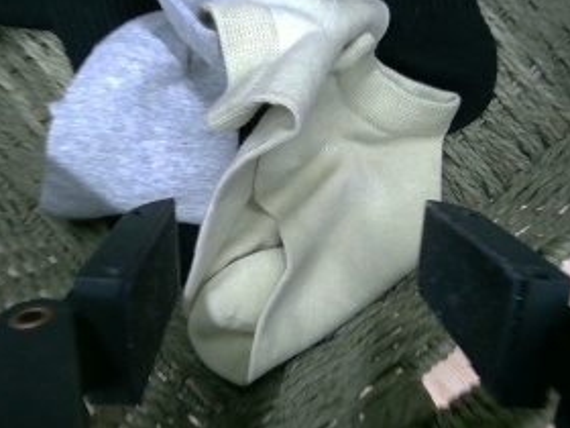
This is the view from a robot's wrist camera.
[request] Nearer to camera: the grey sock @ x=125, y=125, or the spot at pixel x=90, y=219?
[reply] The grey sock @ x=125, y=125.
